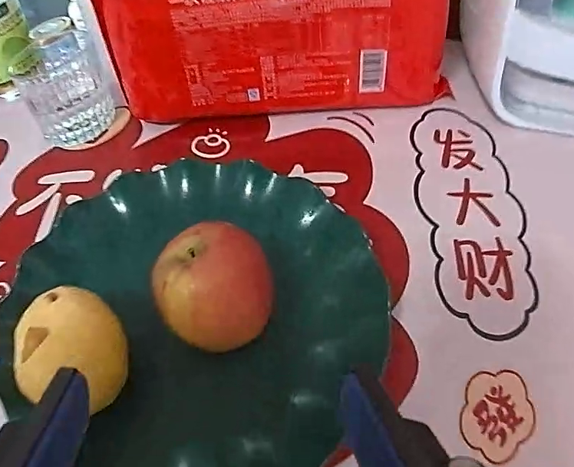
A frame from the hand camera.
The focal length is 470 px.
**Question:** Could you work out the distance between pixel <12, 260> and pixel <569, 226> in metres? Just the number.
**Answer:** 0.430

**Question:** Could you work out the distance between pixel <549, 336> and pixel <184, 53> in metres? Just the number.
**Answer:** 0.328

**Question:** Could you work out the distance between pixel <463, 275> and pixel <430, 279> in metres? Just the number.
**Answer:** 0.025

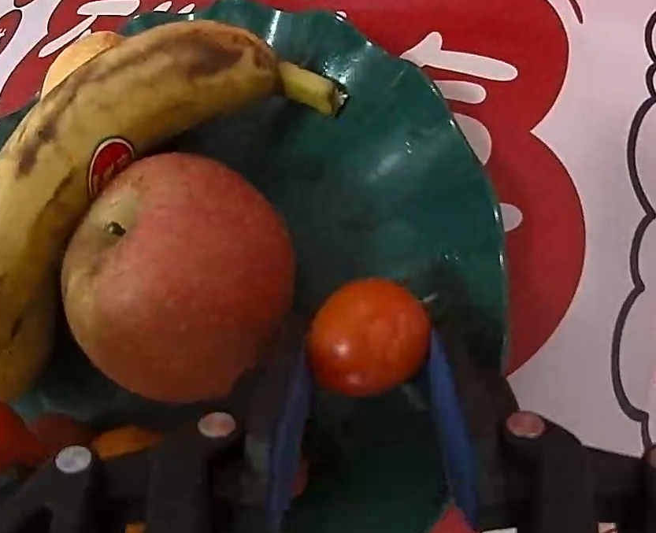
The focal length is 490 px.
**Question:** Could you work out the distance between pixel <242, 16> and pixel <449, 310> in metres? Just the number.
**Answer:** 0.138

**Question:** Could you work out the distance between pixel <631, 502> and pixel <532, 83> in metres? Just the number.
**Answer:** 0.156

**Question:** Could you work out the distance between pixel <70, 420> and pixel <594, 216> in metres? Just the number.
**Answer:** 0.191

